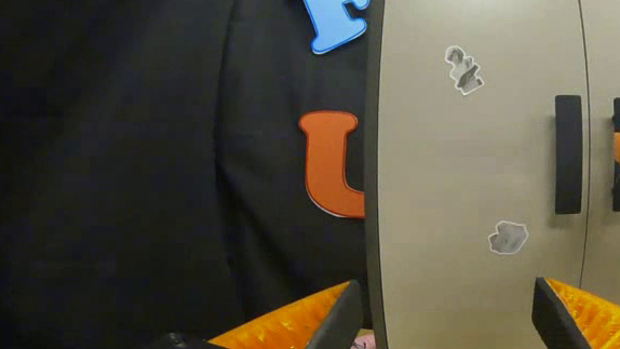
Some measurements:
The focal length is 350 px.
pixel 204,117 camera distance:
36.1 in
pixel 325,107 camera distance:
37.7 in
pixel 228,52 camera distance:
38.3 in
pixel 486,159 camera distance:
13.2 in
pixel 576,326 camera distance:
3.2 in
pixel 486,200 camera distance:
13.4 in
